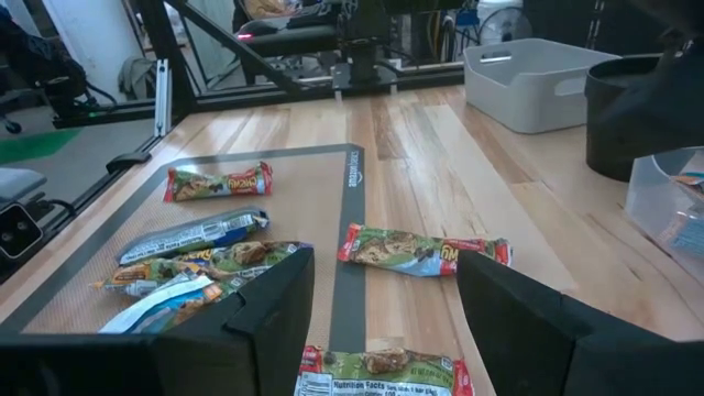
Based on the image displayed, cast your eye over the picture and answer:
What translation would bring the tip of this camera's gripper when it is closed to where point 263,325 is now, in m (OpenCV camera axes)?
(-0.026, 0.004, -0.047)

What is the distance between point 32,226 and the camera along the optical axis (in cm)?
36.6

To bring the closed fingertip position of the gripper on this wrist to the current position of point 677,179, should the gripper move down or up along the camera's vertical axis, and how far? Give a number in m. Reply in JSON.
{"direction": "up", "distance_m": 0.033}

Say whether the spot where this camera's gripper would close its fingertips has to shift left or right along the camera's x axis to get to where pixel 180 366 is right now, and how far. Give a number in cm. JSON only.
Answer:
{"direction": "left", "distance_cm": 2.9}

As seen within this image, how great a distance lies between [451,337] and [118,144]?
646 millimetres

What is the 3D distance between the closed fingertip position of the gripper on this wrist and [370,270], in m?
0.193

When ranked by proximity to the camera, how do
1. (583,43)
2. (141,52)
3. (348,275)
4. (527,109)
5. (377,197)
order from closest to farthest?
(348,275)
(377,197)
(527,109)
(583,43)
(141,52)

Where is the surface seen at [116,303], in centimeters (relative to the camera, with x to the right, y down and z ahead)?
(-19.6, 8.6, 29.4)

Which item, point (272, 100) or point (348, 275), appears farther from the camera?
point (272, 100)

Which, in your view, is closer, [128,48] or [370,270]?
[370,270]

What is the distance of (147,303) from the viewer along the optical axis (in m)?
0.239

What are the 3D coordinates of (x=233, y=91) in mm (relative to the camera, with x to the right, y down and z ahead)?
(-249, -227, 751)

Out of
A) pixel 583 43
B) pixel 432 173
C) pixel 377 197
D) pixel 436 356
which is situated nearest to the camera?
pixel 436 356

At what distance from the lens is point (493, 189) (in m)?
0.381

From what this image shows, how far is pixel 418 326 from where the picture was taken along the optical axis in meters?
0.248

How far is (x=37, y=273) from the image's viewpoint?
339mm

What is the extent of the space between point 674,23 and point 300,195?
33.2 centimetres

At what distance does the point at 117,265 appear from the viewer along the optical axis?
0.336m

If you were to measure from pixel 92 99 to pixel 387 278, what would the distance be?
0.777 m

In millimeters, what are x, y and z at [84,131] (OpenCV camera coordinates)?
(-540, -138, 714)

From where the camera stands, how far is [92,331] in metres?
0.272

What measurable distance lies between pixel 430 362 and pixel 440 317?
55mm

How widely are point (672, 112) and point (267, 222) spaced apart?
0.296m

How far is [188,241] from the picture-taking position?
317 mm

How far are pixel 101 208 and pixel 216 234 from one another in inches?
8.62

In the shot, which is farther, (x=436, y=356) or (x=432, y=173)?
(x=432, y=173)

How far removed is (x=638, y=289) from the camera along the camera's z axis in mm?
255
